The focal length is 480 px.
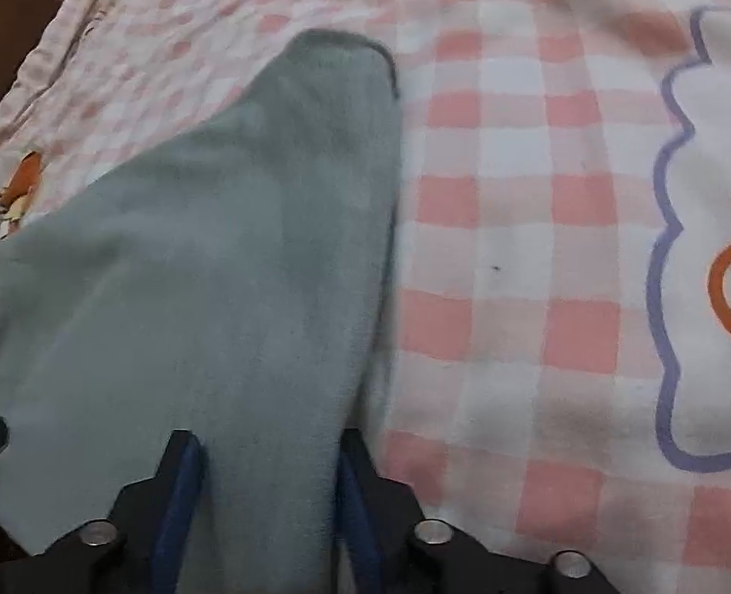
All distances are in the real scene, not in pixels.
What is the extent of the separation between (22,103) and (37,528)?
62.3 centimetres

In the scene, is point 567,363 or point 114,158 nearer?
point 567,363

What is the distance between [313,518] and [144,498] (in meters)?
0.038

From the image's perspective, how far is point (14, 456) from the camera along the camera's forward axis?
16.5 centimetres

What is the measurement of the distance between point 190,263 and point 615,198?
12.7cm

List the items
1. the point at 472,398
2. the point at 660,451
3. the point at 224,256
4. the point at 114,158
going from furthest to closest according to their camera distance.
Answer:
the point at 114,158 > the point at 224,256 > the point at 472,398 > the point at 660,451

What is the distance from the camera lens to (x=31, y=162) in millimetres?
379

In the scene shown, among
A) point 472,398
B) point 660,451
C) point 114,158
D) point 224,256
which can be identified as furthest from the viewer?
point 114,158

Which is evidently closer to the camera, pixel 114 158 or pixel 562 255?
pixel 562 255

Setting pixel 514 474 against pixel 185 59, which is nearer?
pixel 514 474

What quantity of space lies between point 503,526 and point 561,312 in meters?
0.046

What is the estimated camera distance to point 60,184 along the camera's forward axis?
301mm

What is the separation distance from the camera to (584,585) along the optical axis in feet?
0.209

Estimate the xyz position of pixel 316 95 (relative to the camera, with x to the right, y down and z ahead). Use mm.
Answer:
(-14, -68, 150)

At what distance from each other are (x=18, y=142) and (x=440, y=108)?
1.679 ft

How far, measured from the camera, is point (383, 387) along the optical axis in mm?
111

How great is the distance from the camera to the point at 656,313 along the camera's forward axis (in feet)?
0.282

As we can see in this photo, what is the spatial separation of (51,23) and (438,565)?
845mm

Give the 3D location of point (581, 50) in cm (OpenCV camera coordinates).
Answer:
(7.2, -7.7, 12.6)

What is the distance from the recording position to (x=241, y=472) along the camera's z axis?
0.355ft

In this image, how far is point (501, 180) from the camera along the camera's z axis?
0.388 feet

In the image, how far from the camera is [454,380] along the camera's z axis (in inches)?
4.07

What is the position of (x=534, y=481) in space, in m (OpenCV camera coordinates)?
(0.035, 0.036, 0.086)
